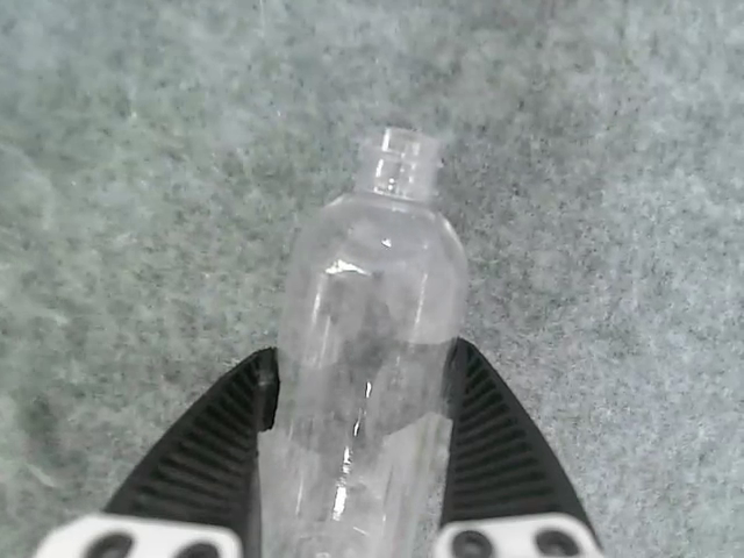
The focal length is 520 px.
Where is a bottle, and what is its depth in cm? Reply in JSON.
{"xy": [352, 464], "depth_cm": 14.2}
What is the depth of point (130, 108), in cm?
12.3
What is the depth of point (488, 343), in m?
0.159
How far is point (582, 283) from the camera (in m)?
0.163
